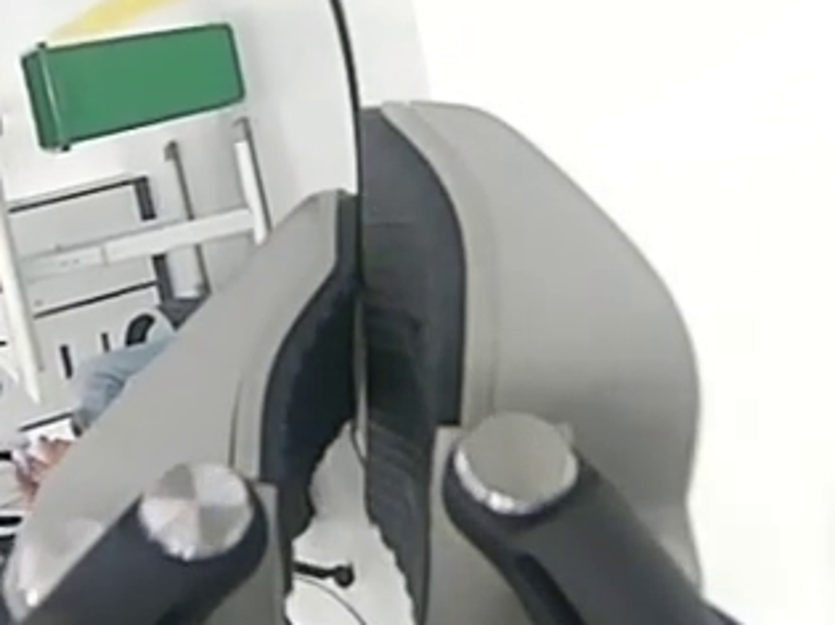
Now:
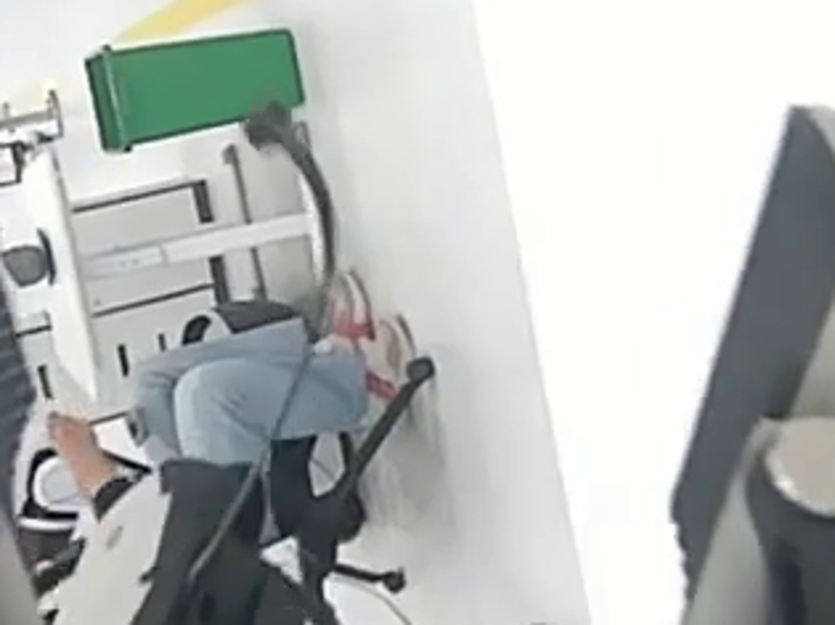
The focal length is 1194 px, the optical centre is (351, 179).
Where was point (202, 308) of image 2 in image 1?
[146, 306]
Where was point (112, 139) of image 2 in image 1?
[49, 137]
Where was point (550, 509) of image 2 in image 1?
hidden
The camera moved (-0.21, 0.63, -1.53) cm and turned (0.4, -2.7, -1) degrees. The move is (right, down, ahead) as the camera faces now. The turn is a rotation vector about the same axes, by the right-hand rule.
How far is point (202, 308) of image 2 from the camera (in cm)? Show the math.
In image 1: (146, 306)
Lens distortion: small
Corrected for the turn = (146, 306) rotated by (-0.4, 2.7, 1) degrees = (201, 310)
Parallax in y = 310 − 308 = 2 px, too small to triangulate
Estimated depth ≈ 341.7 cm
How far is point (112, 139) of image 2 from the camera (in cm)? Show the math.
In image 1: (49, 137)
Lens distortion: small
Corrected for the turn = (49, 137) rotated by (-0.4, 2.7, 1) degrees = (109, 141)
Parallax in x = 109 − 112 = -3 px, too small to triangulate
Estimated depth ≈ 261.3 cm
